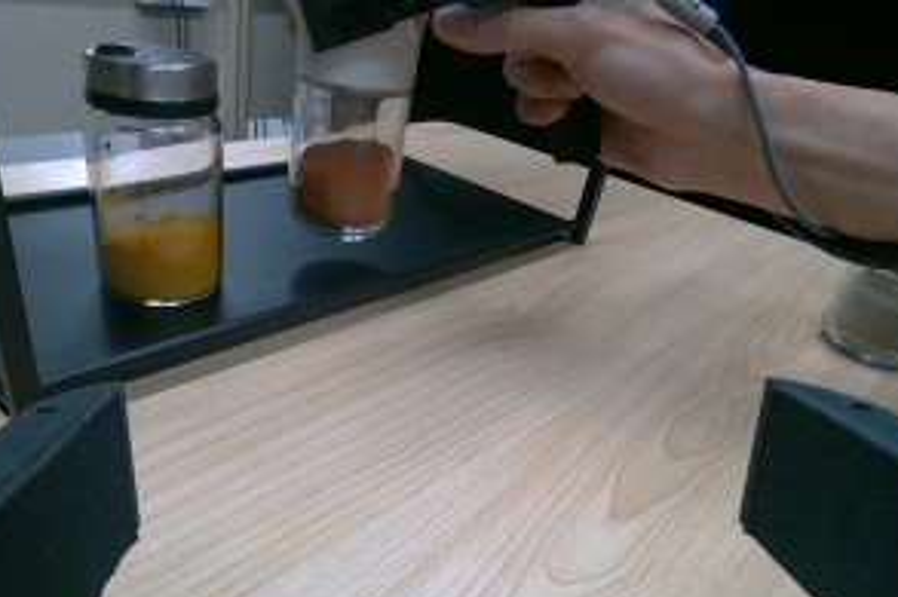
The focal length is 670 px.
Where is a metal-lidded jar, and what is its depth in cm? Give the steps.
Pixel: (154, 142)
Endpoints: (90, 176), (222, 171)
Size in pixels = √((222 − 90)² + (176 − 171)²) = 132 px
True size ≈ 6.7 cm
Depth = focal length × true size ÷ size in pixels = 670 × 6.7 ÷ 132 = 34.0 cm
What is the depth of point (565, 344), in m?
0.42
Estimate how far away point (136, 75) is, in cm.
30.3
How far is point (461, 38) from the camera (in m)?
0.34
